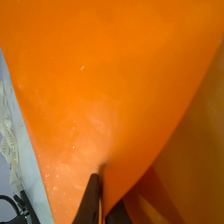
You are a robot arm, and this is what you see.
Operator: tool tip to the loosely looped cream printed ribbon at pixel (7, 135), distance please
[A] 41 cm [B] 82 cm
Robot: A
